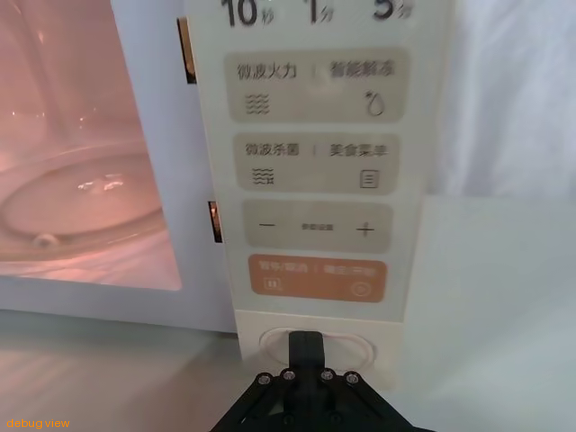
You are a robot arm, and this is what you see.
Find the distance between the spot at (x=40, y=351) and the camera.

Approx. 23.3 cm

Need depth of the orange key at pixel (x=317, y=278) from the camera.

Approx. 15.5 cm

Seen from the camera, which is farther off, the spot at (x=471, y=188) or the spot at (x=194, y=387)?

The spot at (x=471, y=188)

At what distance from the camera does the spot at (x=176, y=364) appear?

Approx. 22.1 cm

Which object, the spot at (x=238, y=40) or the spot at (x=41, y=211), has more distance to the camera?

The spot at (x=41, y=211)

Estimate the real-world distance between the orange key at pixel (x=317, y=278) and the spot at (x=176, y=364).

Approx. 12.4 cm

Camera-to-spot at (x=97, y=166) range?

Approx. 37.5 cm

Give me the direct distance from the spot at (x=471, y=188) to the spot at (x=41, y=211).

Approx. 49.5 cm

